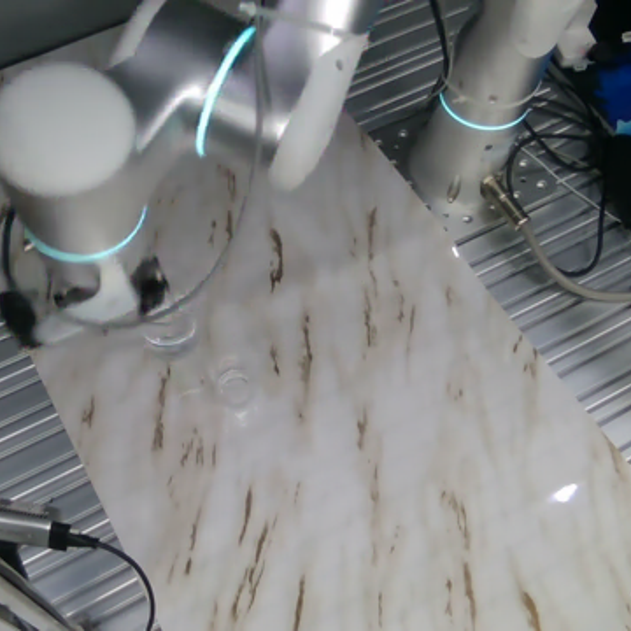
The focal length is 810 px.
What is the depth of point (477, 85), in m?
1.022
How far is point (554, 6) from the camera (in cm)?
89.5
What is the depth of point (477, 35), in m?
0.977
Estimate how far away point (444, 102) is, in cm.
109.2
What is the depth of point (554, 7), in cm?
89.8
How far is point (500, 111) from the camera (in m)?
1.053
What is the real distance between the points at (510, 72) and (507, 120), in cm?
9.2
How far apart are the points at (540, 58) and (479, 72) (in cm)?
7.4
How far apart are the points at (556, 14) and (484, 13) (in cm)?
8.2
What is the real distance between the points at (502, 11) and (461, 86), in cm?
13.6
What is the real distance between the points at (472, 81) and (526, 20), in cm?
13.0
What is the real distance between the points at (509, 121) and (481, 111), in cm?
5.0
